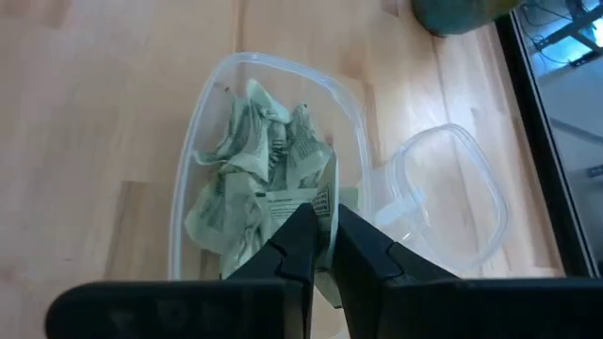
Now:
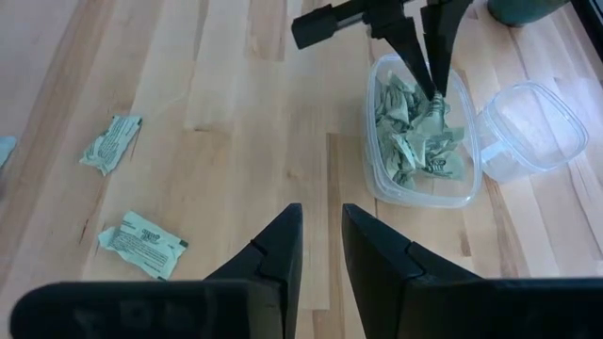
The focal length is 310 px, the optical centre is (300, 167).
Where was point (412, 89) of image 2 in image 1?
[285, 118]
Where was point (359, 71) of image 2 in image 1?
[212, 67]
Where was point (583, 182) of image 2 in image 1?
[488, 249]
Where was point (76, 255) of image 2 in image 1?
out of view
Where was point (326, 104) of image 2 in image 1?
[134, 125]
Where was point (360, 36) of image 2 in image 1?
[226, 8]
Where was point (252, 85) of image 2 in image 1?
out of view
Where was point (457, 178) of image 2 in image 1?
hidden
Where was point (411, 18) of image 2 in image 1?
out of view
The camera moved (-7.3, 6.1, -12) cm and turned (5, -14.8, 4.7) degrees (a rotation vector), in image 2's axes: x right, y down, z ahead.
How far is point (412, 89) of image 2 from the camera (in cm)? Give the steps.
In image 1: (285, 118)
Lens distortion: small
Without the rotation = (285, 118) rotated by (-5, 14.8, -4.7) degrees = (363, 143)
Shift in y = 143 - 89 = 54 px
Pixels from centre = 143 - 167 = -24 px
Depth = (focal length * move down - pixels from centre * move ahead) / shift = (310 * 6.1 - (-24) * (-12)) / 54 = (1891 - 288) / 54 = 1603 / 54 = 29.7 cm
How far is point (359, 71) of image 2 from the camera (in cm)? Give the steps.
In image 1: (212, 67)
Lens distortion: small
Without the rotation = (212, 67) rotated by (-5, 14.8, -4.7) degrees = (289, 103)
Shift in x = 289 - 359 = -70 px
Pixels from centre = 289 - 300 = -11 px
Depth = (focal length * move right - pixels from centre * move ahead) / shift = (310 * (-7.3) - (-11) * (-12)) / (-70) = (-2263 - 132) / (-70) = -2395 / (-70) = 34.2 cm
